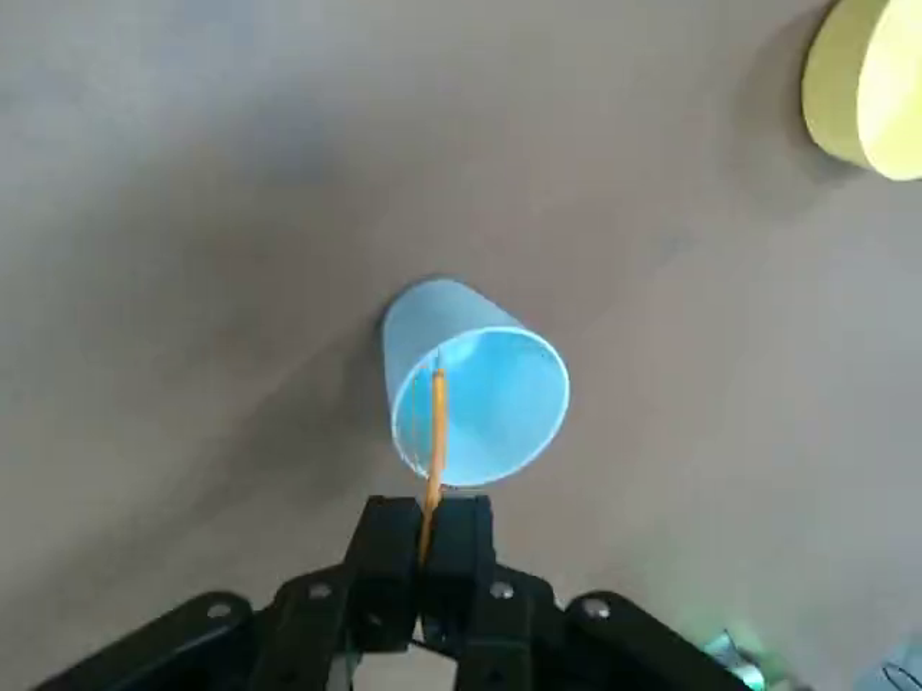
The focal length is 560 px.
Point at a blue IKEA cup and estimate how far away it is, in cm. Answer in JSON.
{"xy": [476, 380], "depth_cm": 29.5}
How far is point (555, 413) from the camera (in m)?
0.247
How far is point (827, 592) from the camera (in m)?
0.585
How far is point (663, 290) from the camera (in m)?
0.347
